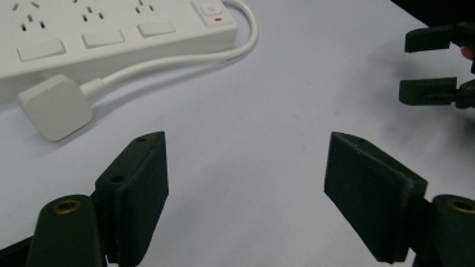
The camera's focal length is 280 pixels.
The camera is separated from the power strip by 0.206 metres.
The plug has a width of 0.036 metres.
